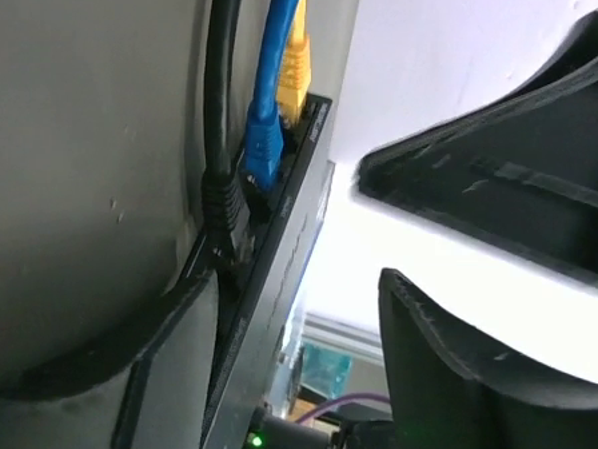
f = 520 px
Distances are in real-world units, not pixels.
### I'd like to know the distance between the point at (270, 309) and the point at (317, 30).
5.7 in

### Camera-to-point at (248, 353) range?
7.1 in

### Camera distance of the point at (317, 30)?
10.2 in

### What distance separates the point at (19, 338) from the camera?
3.3 in

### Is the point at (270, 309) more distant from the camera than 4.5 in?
yes

